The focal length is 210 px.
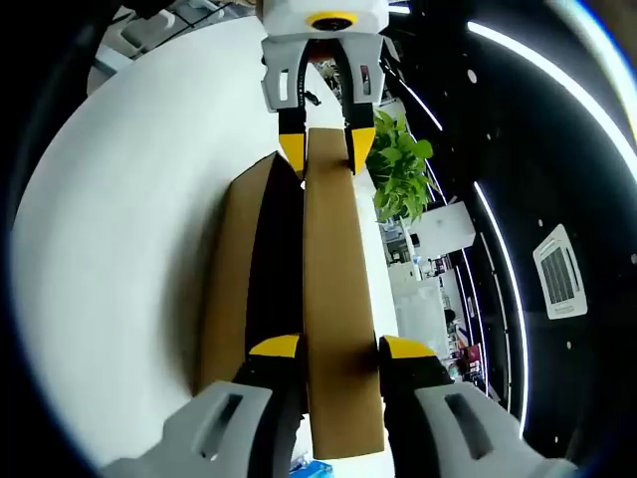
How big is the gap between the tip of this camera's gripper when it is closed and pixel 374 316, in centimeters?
59.9

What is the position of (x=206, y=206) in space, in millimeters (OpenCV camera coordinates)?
(-159, -45, 229)

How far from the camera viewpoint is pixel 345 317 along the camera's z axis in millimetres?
108

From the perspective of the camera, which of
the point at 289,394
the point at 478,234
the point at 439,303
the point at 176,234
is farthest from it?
the point at 478,234

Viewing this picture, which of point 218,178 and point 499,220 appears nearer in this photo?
point 218,178

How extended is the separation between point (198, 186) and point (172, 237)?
8.0 centimetres

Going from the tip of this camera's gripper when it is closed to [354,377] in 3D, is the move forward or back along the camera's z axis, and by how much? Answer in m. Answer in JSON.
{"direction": "back", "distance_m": 0.039}

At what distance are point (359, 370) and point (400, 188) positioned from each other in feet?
1.924

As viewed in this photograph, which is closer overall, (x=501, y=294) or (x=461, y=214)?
(x=501, y=294)

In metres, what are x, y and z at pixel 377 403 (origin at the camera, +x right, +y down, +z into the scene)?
(0.023, 0.081, 0.080)

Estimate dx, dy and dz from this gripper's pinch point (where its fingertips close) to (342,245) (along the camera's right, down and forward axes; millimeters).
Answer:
(-4, -53, 6)

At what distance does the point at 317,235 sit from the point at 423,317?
102.8 cm

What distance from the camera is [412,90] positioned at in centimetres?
410.8

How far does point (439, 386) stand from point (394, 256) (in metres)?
3.760

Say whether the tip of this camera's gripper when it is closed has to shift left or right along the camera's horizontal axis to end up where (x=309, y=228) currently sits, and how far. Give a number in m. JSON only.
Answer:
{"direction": "left", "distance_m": 0.027}

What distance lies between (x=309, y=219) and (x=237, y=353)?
0.110m

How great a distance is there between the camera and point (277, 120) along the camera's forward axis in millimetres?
452

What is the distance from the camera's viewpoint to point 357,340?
4.02 inches

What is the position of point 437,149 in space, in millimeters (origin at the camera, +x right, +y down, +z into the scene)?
(2519, -2214, 4226)

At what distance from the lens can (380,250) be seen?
3.390 ft

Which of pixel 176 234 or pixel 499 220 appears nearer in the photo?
pixel 176 234

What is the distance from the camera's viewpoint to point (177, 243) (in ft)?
0.595

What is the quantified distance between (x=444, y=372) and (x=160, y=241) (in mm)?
247

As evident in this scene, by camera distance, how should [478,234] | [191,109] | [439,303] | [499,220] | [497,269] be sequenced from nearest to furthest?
[191,109]
[439,303]
[499,220]
[497,269]
[478,234]

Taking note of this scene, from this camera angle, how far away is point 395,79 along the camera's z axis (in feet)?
14.338

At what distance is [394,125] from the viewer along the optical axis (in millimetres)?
565

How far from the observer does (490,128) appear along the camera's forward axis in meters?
2.132
